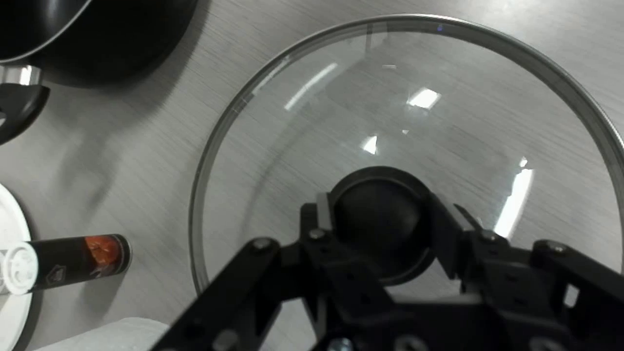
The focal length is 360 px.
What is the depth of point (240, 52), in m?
0.34
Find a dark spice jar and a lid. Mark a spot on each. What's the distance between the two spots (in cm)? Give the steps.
Dark spice jar: pixel (80, 261), depth ≈ 31.1 cm
Lid: pixel (462, 126), depth ≈ 26.4 cm
Gap in the image plane ≈ 33.2 cm
Depth gap = 31.1 - 26.4 = 4.7 cm
Total distance = sqrt(gap in the image plane^2 + depth gap^2) = sqrt(33.2^2 + 4.7^2) = 33.5 cm
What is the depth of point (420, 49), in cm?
28.1
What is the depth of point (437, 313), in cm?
9.3
